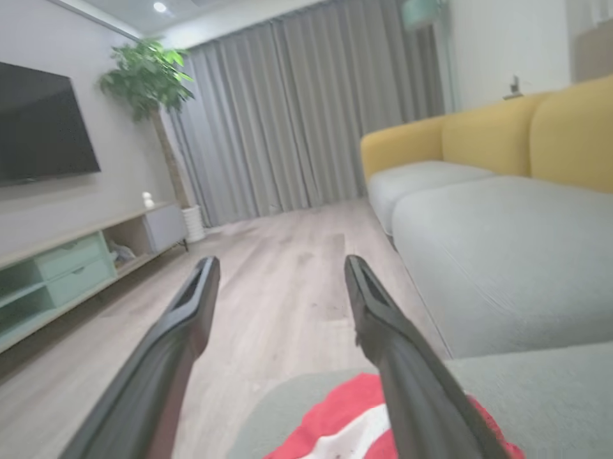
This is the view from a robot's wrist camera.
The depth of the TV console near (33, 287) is 1.44 metres.
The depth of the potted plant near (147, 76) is 2.70 metres.
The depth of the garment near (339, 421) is 0.24 metres.
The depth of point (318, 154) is 3.68 metres.
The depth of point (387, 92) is 3.47 metres.
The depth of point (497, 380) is 0.35 metres.
